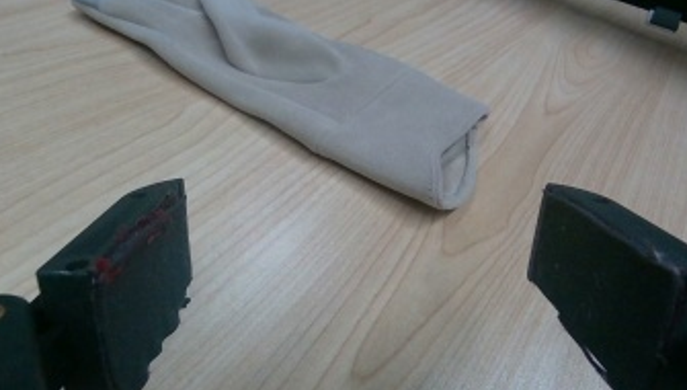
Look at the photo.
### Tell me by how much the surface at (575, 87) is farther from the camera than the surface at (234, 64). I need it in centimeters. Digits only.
5.0

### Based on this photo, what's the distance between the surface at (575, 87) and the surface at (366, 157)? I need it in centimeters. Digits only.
16.4

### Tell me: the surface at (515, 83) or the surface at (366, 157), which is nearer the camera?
surface at (366, 157)

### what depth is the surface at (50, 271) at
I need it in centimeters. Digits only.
6.0

